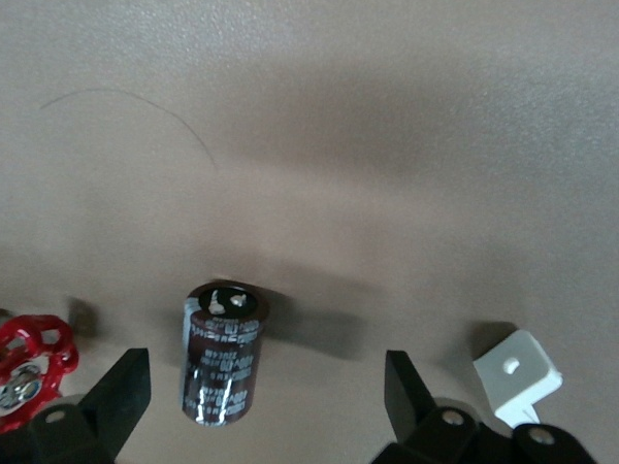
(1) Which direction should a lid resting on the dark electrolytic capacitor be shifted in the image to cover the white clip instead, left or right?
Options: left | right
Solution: right
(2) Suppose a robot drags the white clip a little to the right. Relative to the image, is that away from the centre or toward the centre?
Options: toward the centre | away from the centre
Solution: away from the centre
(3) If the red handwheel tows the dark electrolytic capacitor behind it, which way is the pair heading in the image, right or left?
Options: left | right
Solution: left
